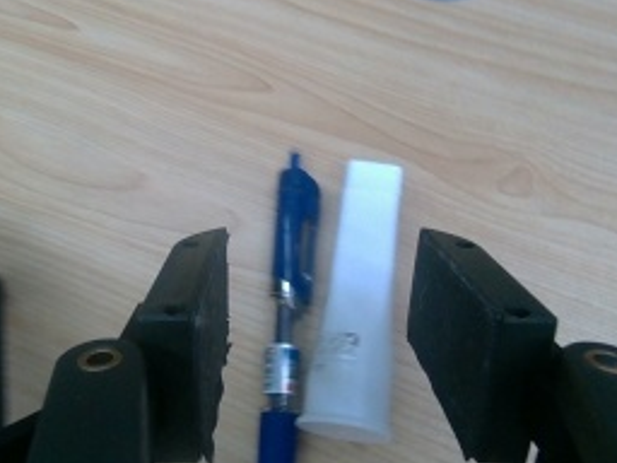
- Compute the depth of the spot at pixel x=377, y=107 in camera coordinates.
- Depth: 21.8 cm.
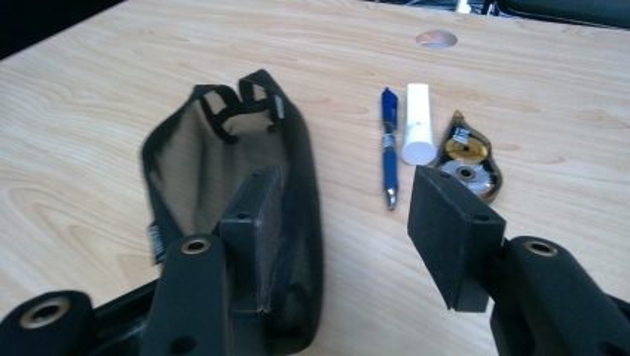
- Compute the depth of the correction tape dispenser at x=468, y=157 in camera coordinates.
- Depth: 24.5 cm.
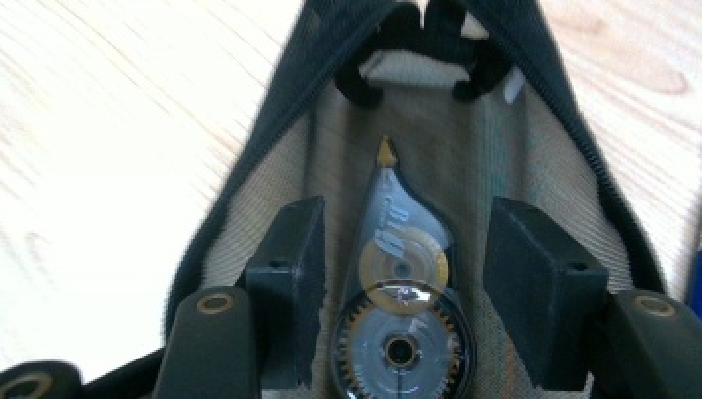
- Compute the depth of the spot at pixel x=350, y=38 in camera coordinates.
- Depth: 10.8 cm.
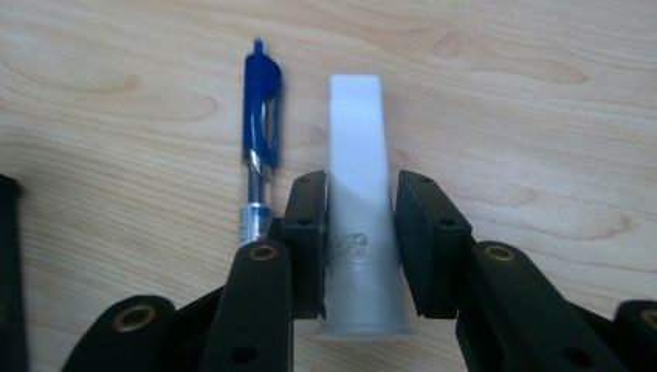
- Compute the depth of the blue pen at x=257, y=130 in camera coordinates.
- Depth: 13.1 cm.
